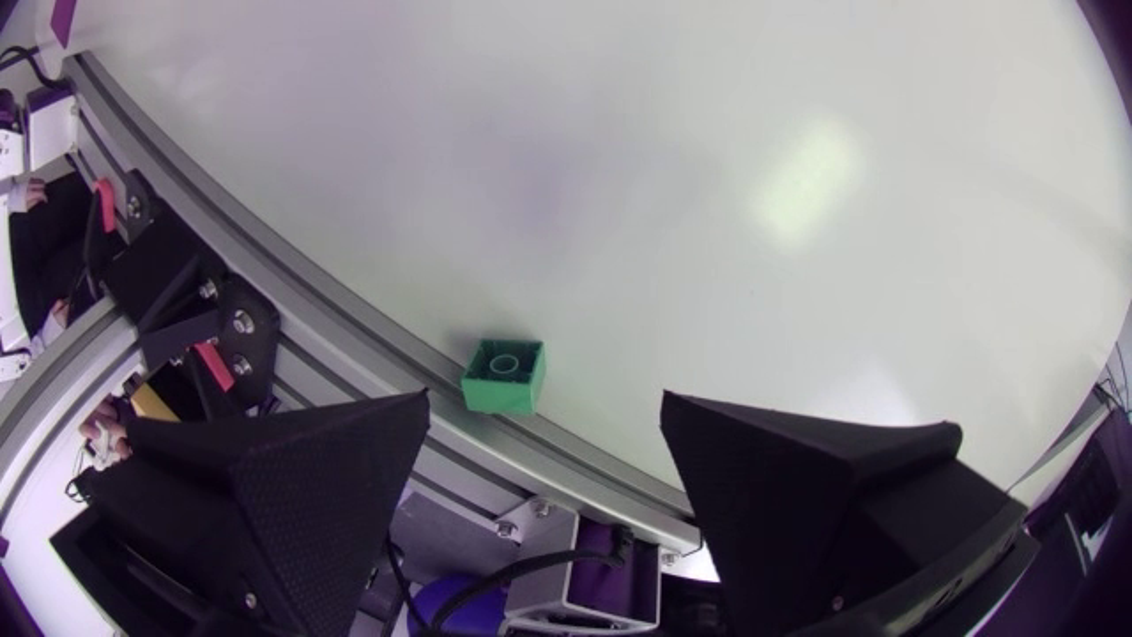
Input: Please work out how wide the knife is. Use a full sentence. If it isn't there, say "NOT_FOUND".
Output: NOT_FOUND
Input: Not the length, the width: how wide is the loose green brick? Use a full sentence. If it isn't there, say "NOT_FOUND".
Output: The true width of the loose green brick is 1.4 inches.
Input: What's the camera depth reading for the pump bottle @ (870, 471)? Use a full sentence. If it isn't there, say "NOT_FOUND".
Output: NOT_FOUND
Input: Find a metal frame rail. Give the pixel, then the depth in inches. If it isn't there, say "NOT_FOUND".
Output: (354, 383), 6.7 inches
